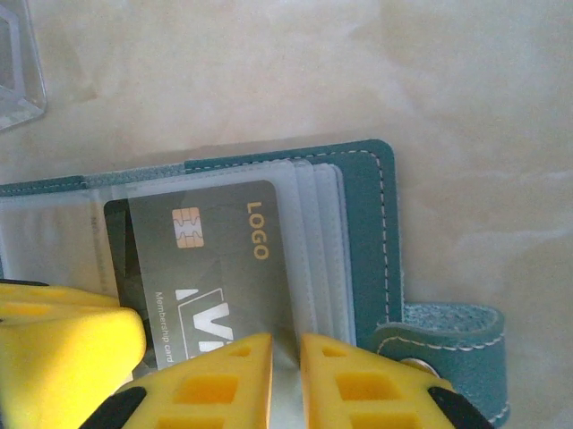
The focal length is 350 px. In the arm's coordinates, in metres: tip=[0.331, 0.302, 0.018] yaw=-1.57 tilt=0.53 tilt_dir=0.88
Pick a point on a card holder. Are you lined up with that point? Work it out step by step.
Card holder: pixel (367, 232)
Where the gripper would land: (289, 350)
Gap right in the picture ~ 0.020 m
Gap up in the picture ~ 0.033 m
Picture right, in the arm's axes = (cos(yaw), sin(yaw)) = (cos(-1.57), sin(-1.57)) = (0.001, -1.000)
Picture up, in the arm's axes = (-sin(yaw), cos(yaw)) = (1.000, 0.001)
Move = gap right * picture right + gap up * picture up = 0.020 * (0.001, -1.000) + 0.033 * (1.000, 0.001) = (0.033, -0.020) m
New position = tip + move = (0.331, 0.302) + (0.033, -0.020) = (0.364, 0.282) m
Length of the move = sqrt(0.033**2 + (-0.020)**2) = 0.039 m
Lined up (within 0.02 m)? 0.039 >= 0.02, so no
